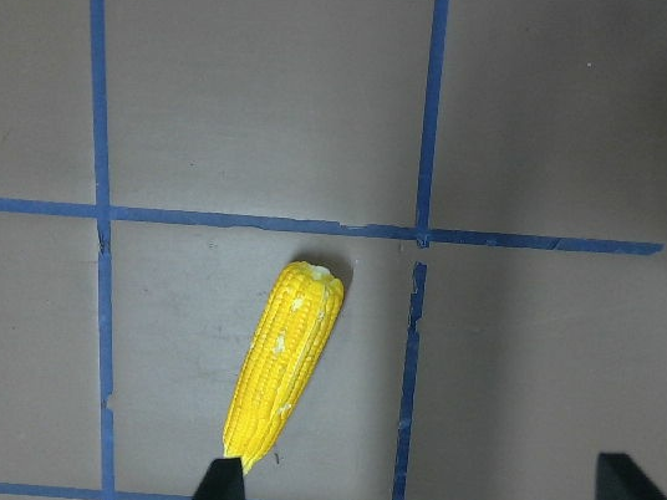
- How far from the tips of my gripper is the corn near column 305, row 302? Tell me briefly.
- About 24.7 cm straight-line.
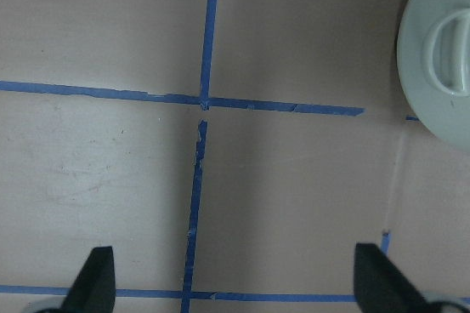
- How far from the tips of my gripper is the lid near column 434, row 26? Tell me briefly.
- About 27.1 cm straight-line.
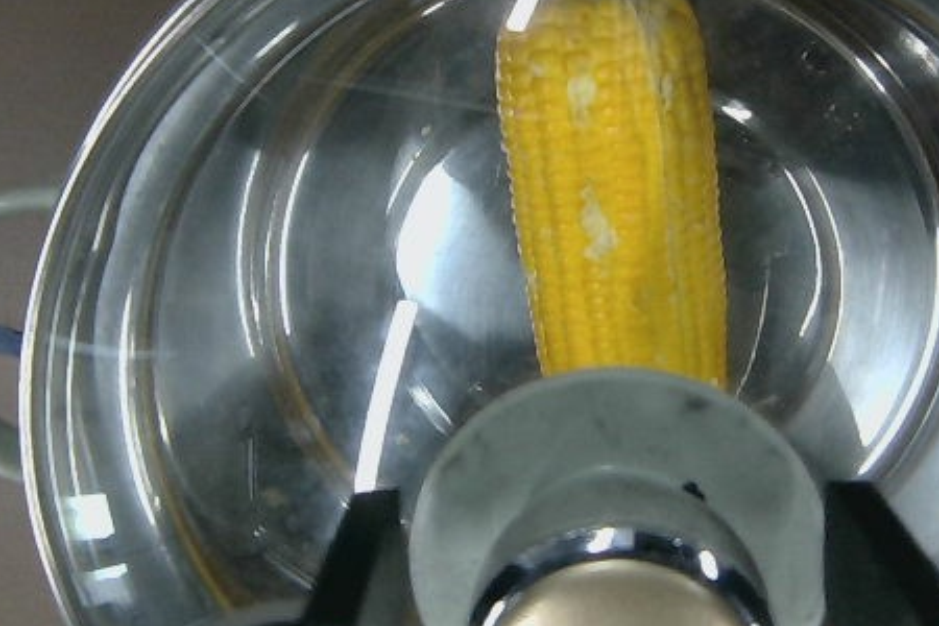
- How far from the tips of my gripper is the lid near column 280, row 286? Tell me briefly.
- About 13.4 cm straight-line.
